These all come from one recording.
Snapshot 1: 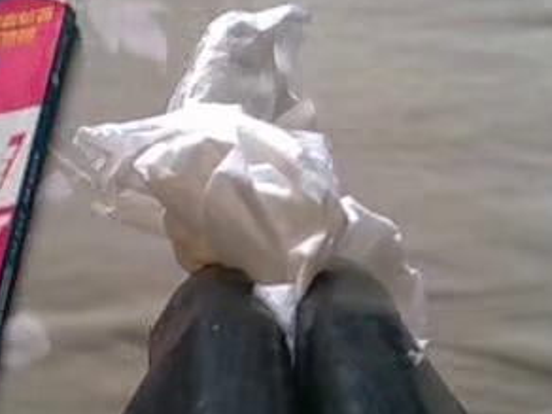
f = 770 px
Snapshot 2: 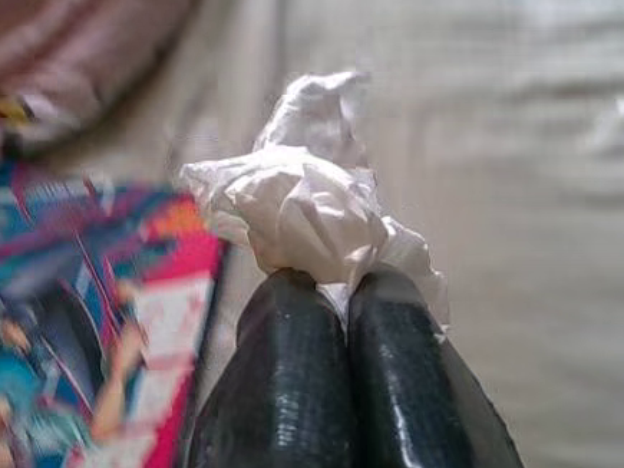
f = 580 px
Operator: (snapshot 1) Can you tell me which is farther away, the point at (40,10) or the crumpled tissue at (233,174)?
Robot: point at (40,10)
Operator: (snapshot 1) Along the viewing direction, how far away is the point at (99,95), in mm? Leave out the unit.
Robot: 321
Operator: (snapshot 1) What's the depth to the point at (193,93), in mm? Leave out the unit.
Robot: 110
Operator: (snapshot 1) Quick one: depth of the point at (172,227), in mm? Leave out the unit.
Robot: 91
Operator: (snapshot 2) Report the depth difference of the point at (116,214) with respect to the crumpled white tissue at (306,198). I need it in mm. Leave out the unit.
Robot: 240
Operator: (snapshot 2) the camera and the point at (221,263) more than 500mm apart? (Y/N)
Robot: N
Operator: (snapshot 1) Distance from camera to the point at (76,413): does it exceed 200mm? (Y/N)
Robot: Y
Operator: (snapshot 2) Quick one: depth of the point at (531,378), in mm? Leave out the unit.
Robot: 300
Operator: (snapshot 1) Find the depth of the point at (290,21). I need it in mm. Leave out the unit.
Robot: 135
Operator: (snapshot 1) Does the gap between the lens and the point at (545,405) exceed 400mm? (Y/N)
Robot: N
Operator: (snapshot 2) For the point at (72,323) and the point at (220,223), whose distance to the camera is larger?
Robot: point at (72,323)
